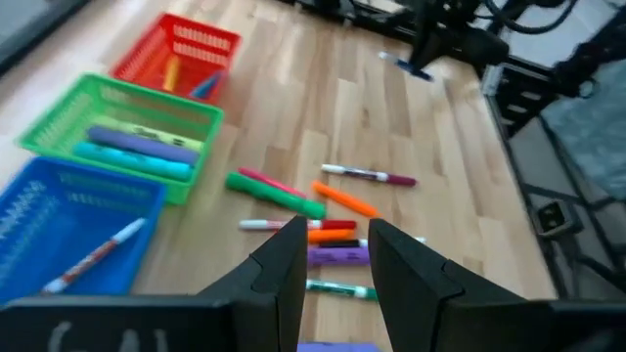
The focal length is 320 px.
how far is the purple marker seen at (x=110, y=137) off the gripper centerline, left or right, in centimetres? The side offset from the fingertips to the purple marker seen at (x=110, y=137) works out to 23.6 centimetres left.
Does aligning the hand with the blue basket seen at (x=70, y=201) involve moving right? no
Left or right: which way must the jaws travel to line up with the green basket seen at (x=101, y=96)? Aligning the TCP with the green basket seen at (x=101, y=96) requires a shift to the left.
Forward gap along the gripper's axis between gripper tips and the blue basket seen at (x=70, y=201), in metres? Counting only the direction the gripper points, the blue basket seen at (x=70, y=201) is ahead of the jaw tips by 0.178 metres.
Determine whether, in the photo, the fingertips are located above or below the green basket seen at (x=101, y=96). In the photo, the fingertips are below the green basket seen at (x=101, y=96).
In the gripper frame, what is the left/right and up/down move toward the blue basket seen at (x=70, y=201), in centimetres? The alignment correction needed for the blue basket seen at (x=70, y=201) in the gripper's own frame is 24.5 centimetres left and 6.9 centimetres down.
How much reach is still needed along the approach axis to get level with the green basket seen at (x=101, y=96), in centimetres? The forward distance from the fingertips along the approach axis to the green basket seen at (x=101, y=96) is 26.1 centimetres.
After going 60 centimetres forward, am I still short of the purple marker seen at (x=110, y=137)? no
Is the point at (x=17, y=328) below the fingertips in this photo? Yes.
